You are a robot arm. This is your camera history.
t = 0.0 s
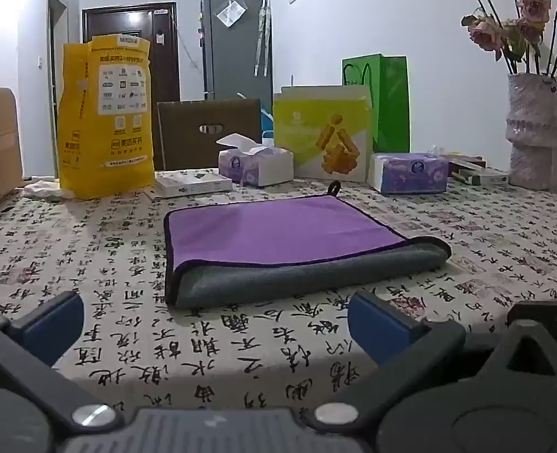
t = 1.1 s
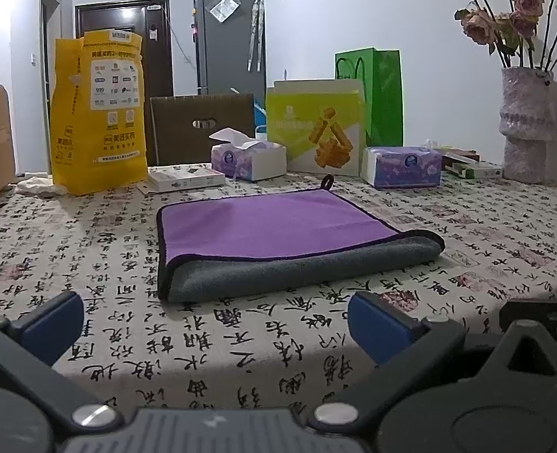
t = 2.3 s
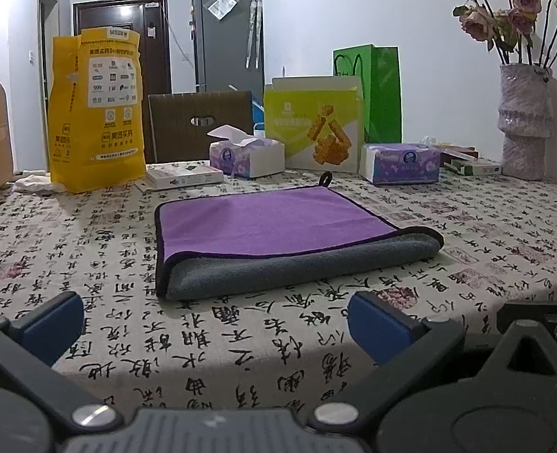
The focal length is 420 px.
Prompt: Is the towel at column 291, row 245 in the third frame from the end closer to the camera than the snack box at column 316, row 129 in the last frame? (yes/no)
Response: yes

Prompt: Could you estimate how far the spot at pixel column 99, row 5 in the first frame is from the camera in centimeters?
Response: 410.8 centimetres

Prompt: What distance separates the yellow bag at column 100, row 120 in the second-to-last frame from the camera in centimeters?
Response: 67.5 centimetres

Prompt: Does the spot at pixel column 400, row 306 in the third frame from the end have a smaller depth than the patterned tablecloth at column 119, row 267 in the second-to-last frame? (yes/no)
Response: yes

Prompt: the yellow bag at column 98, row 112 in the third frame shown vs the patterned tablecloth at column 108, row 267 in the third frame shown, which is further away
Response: the yellow bag

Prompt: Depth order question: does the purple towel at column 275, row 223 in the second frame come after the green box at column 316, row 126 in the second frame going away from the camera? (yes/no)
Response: no

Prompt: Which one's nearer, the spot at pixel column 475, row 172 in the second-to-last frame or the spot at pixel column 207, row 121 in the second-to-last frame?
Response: the spot at pixel column 475, row 172 in the second-to-last frame

